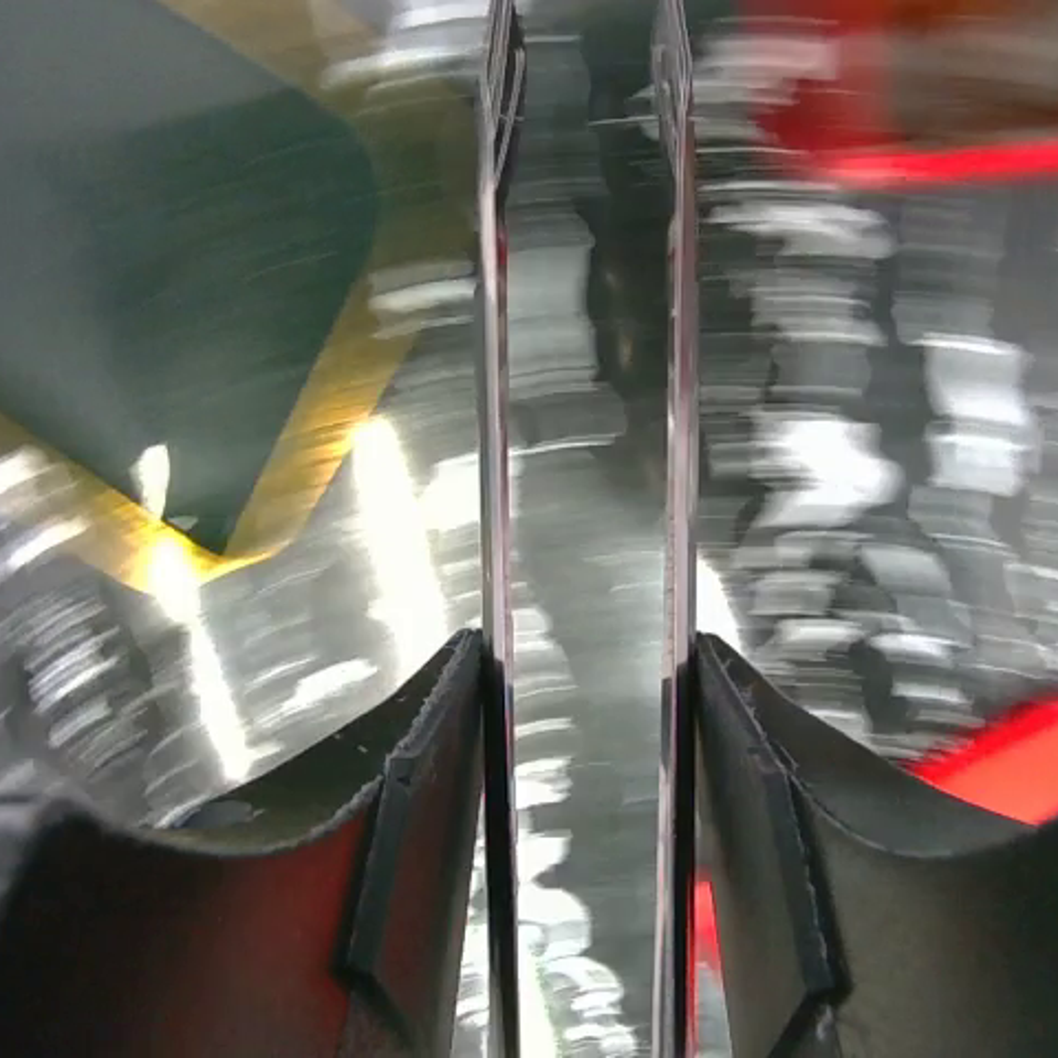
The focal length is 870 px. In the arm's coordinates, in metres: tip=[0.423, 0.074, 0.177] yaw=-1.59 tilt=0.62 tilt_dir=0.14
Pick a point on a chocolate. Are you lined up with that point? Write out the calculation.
Chocolate: at (1030, 78)
Spot straight below the gripper: (647, 474)
Error right in the picture ~ 0.116 m
Error up in the picture ~ 0.124 m
Picture right, in the arm's axes = (cos(yaw), sin(yaw)) = (cos(-1.59), sin(-1.59)) = (-0.019, -1.000)
Picture up, in the arm's axes = (-sin(yaw), cos(yaw)) = (1.000, -0.019)
Move = error right * picture right + error up * picture up = 0.116 * (-0.019, -1.000) + 0.124 * (1.000, -0.019) = (0.122, -0.118) m
Goal = tip + move = (0.423, 0.074) + (0.122, -0.118) = (0.545, -0.044) m
Distance to move = sqrt(0.122**2 + (-0.118)**2) = 0.170 m
Lined up (within 0.02 m)? 0.170 >= 0.02, so no
